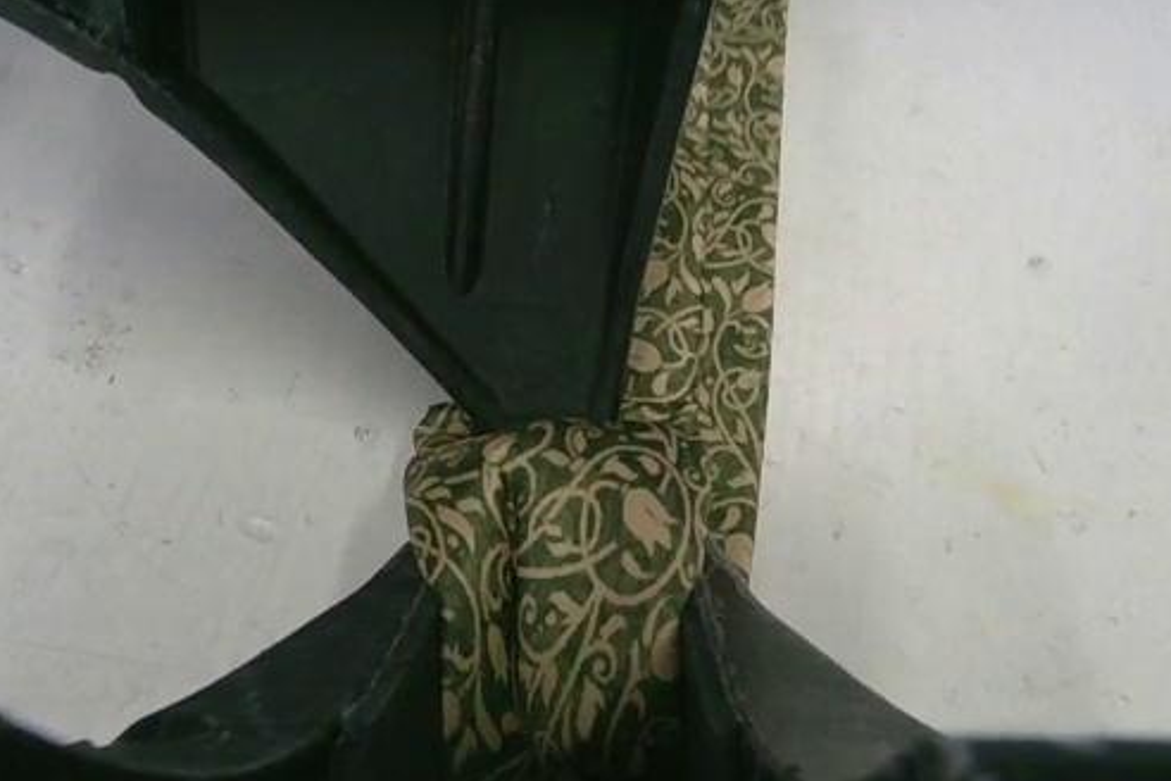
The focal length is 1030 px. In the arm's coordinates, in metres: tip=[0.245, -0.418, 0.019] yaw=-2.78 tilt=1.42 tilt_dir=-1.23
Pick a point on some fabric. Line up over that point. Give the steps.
Fabric: at (565, 513)
Spot straight below the gripper: (577, 536)
Offset right in the picture ≈ -0.004 m
Offset up in the picture ≈ -0.008 m, ignoring height (the point only appears above the landing spot because of the viewpoint)
Picture right, in the arm's axes = (cos(yaw), sin(yaw)) = (cos(-2.78), sin(-2.78)) = (-0.935, -0.354)
Picture up, in the arm's axes = (-sin(yaw), cos(yaw)) = (0.354, -0.935)
Move = offset right × picture right + offset up × picture up = -0.004 × (-0.935, -0.354) + (-0.008) × (0.354, -0.935) = (0.001, 0.009) m
Target = tip + move = (0.245, -0.418) + (0.001, 0.009) = (0.246, -0.409) m
Length of the move = √(0.001² + 0.009²) = 0.009 m
Already lined up (within 0.02 m)? 0.009 < 0.02, so yes
